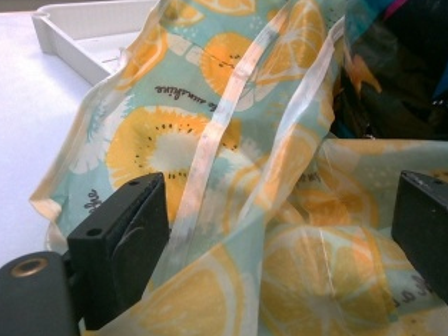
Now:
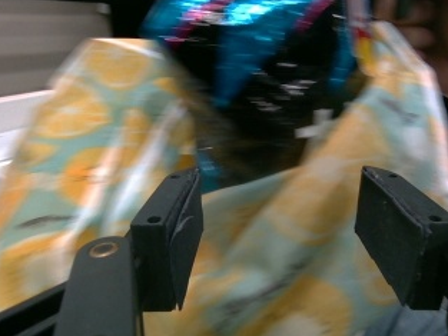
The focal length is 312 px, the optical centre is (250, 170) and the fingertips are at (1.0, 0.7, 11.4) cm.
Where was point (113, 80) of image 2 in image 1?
out of view
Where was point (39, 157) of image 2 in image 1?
[180, 18]
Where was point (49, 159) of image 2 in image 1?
[190, 25]
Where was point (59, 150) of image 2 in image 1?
[201, 20]
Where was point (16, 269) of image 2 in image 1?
[147, 135]
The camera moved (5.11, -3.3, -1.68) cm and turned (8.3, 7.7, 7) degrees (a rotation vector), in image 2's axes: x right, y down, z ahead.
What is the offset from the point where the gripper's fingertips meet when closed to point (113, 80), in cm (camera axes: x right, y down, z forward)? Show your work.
Match in image 1: out of view, so can't triangulate
Estimated depth ≈ 22.0 cm
Right of the camera = (x − centre x) × depth ÷ focal length = (113 − 250) × 22.0 ÷ 312 = -9.7 cm
Down from the camera = (y − centre y) × depth ÷ focal length = (80 − 170) × 22.0 ÷ 312 = -6.3 cm
From the fingertips = (right, down, depth) − fingertips = (-9.7, -6.3, 22.0) − (1.0, 0.7, 11.4) = (-10.7, -7.0, 10.6) cm
If I closed now, would that point be between the fingertips? no
